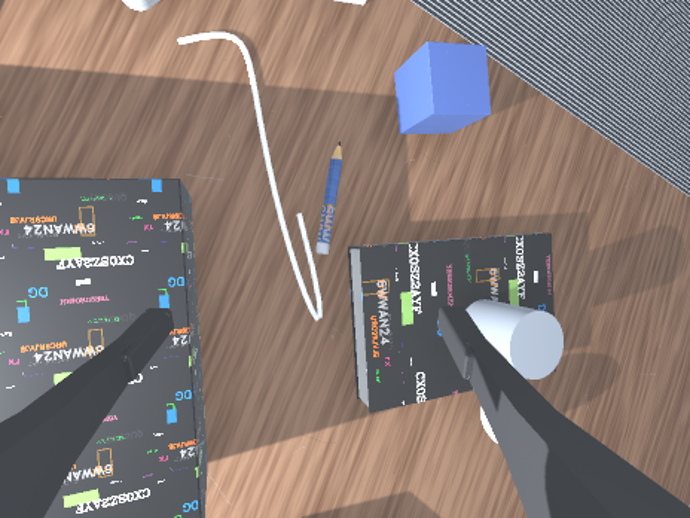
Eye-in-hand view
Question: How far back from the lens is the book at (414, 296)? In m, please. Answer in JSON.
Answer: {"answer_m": 0.306}

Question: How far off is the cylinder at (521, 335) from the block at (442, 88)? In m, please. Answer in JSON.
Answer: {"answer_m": 0.195}

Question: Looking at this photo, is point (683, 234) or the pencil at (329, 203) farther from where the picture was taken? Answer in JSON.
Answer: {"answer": "point (683, 234)"}

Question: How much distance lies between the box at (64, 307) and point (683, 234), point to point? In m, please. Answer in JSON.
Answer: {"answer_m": 0.630}

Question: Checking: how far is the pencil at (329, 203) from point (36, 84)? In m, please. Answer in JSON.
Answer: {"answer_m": 0.218}

